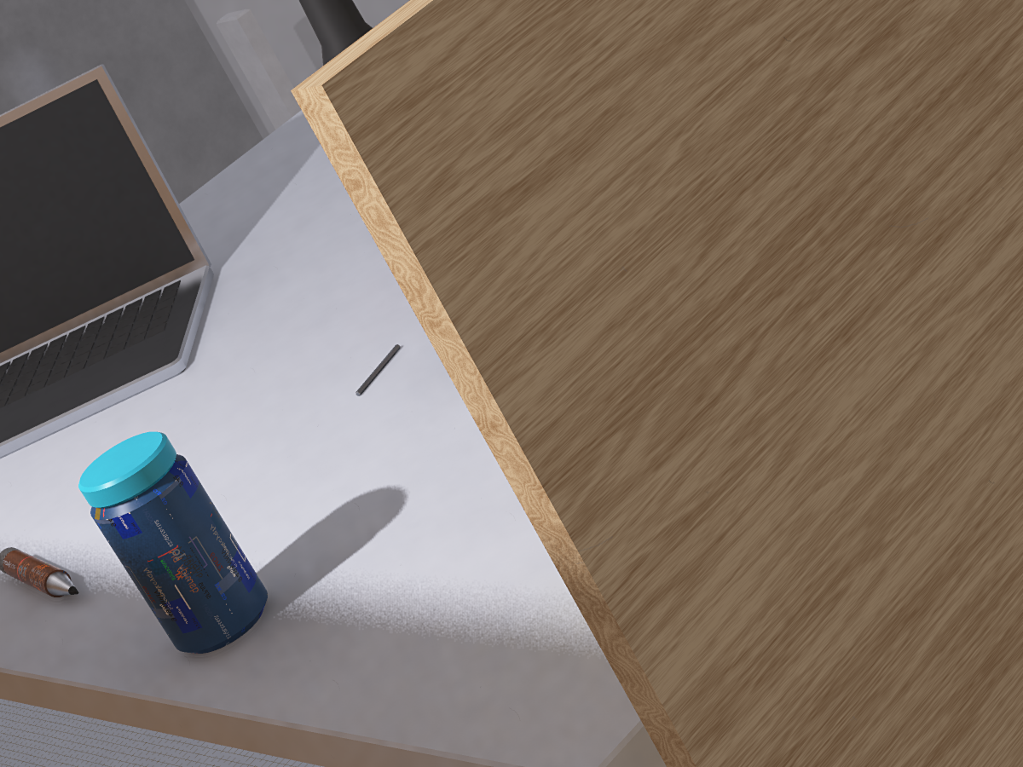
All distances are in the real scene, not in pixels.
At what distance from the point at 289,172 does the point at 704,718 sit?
1311 millimetres

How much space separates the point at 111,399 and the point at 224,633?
1.726 ft

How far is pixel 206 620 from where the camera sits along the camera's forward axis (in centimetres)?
138.0

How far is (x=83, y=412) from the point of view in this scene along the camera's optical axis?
1.876m

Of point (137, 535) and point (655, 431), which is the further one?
point (137, 535)

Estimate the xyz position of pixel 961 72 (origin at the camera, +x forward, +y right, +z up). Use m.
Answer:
(1.101, 0.209, 0.145)

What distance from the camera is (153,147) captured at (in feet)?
13.445

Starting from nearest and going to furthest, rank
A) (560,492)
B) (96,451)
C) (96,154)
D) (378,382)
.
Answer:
1. (560,492)
2. (378,382)
3. (96,451)
4. (96,154)

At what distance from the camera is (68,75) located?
3993 millimetres

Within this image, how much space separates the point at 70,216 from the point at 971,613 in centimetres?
113.6

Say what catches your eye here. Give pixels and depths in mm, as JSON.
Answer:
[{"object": "marker", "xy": [36, 573], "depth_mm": 1588}]

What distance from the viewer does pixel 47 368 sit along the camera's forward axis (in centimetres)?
200.0

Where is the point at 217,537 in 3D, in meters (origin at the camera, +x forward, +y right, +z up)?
(1.379, -0.171, -0.090)

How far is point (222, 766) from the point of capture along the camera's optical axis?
3.035 m

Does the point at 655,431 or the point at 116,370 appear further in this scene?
the point at 116,370

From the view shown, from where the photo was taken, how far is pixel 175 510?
1.358 metres

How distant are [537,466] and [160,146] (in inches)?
128.44

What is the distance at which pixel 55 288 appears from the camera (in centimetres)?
206.0
